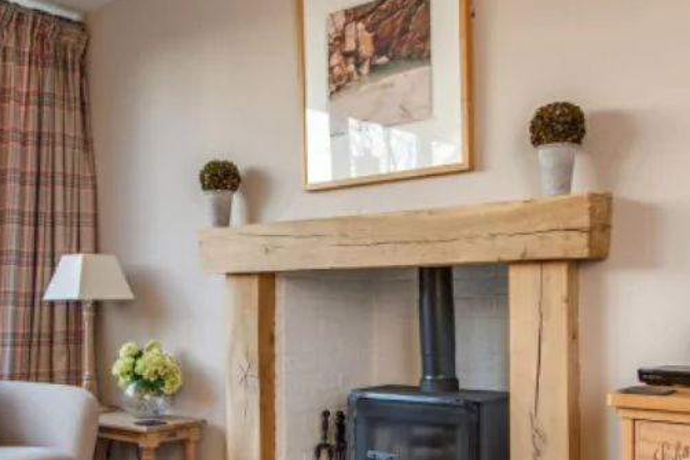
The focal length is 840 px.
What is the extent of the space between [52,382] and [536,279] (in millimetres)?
2381

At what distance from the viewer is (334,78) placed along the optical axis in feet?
10.5

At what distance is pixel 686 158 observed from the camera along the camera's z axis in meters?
2.43

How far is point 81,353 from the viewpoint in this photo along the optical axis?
13.0ft

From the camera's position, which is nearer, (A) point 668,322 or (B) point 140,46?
(A) point 668,322

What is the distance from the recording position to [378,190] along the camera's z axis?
310cm

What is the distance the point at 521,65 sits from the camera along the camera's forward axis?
277 cm

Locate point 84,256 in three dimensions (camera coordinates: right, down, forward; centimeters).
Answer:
(-112, 12, 360)

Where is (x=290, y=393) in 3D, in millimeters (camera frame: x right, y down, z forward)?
(-214, 643, 3242)

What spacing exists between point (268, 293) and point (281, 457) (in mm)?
641

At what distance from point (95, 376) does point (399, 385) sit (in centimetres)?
160

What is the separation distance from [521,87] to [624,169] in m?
0.44

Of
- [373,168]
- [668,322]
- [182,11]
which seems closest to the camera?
[668,322]

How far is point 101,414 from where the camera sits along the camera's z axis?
3.66 meters

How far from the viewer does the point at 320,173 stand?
10.6 ft

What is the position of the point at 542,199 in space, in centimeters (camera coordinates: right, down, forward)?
(57, -8, 250)

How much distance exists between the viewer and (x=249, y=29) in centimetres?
354

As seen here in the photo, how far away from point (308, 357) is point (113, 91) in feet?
5.56

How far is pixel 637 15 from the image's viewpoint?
8.40ft

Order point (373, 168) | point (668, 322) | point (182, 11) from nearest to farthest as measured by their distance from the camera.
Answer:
point (668, 322) → point (373, 168) → point (182, 11)

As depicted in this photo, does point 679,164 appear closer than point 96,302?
Yes

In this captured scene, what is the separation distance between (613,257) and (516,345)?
387 millimetres
